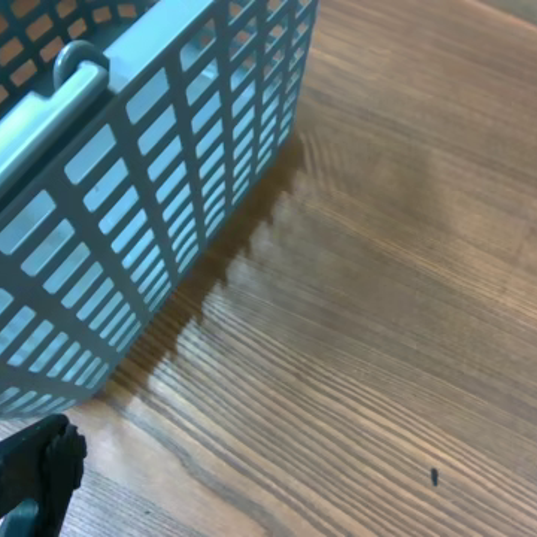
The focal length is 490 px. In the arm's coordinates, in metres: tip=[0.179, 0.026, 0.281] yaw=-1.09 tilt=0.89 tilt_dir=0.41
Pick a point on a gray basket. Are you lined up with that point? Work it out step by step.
Gray basket: at (8, 290)
Going straight down, the gripper lands at: (284, 477)
Offset right in the image ≈ -0.117 m
Offset up in the image ≈ 0.062 m
Image right, in the arm's axes = (cos(yaw), sin(yaw)) = (cos(-1.09), sin(-1.09)) = (0.462, -0.887)
Image up, in the arm's axes = (-sin(yaw), cos(yaw)) = (0.887, 0.462)
Move = offset right · image right + offset up · image up = -0.117 · (0.462, -0.887) + 0.062 · (0.887, 0.462) = (0.001, 0.132) m
Target = tip + move = (0.179, 0.026) + (0.001, 0.132) = (0.180, 0.158) m
Length of the move = √(0.001² + 0.132²) = 0.132 m
Lined up (within 0.02 m)? 0.132 ≥ 0.02, so no
